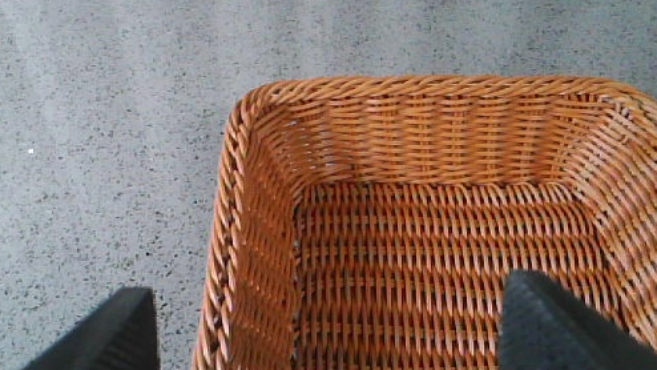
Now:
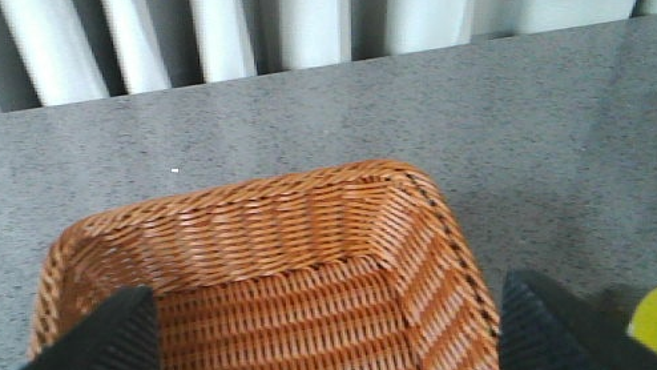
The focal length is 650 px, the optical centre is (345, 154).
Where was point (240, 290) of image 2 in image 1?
[416, 194]
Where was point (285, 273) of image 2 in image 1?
[466, 185]
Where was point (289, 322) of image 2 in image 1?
[472, 236]
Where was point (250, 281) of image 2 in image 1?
[428, 186]
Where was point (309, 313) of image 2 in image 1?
[494, 231]
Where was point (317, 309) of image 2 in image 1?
[503, 229]
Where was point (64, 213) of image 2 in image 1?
[229, 86]
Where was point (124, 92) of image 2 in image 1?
out of view
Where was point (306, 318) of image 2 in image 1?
[491, 236]
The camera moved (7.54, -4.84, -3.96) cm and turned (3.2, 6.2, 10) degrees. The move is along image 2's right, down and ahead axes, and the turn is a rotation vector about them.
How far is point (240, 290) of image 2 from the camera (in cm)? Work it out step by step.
In image 1: (416, 194)
Lens distortion: small
Corrected for the turn = (416, 194) rotated by (-3.2, -6.2, -10) degrees = (355, 223)
Parallax in x = 355 - 240 = 115 px
Pixels from centre = 355 - 345 = 10 px
Depth = (focal length · move right - pixels from centre · move ahead) / parallax = (650 · 7.54 - 10 · (-3.96)) / 115 = (4901 - (-39.6)) / 115 = 4940.6 / 115 = 43.0 cm
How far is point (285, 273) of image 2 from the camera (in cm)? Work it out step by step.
In image 1: (466, 185)
Lens distortion: small
Corrected for the turn = (466, 185) rotated by (-3.2, -6.2, -10) degrees = (402, 205)
Parallax in x = 402 - 285 = 117 px
Pixels from centre = 402 - 345 = 57 px
Depth = (focal length · move right - pixels from centre · move ahead) / parallax = (650 · 7.54 - 57 · (-3.96)) / 117 = (4901 - (-225.72)) / 117 = 5126.72 / 117 = 43.8 cm
